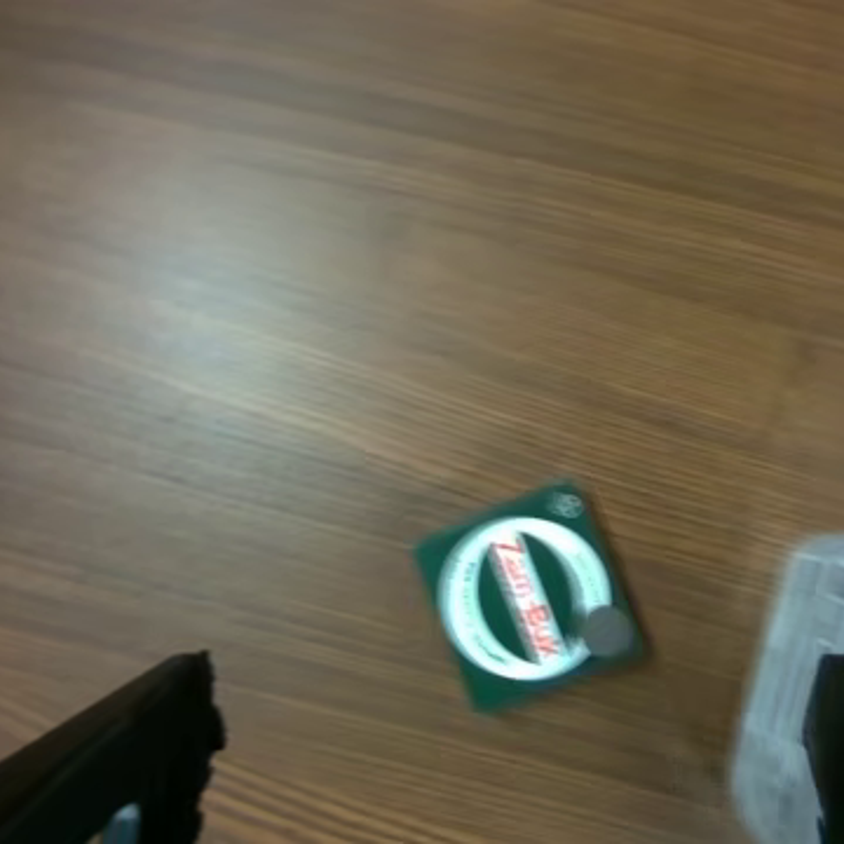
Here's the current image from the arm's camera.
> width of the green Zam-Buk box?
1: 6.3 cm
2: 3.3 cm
1: 6.3 cm
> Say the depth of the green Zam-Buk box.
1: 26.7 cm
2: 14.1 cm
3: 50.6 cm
1: 26.7 cm
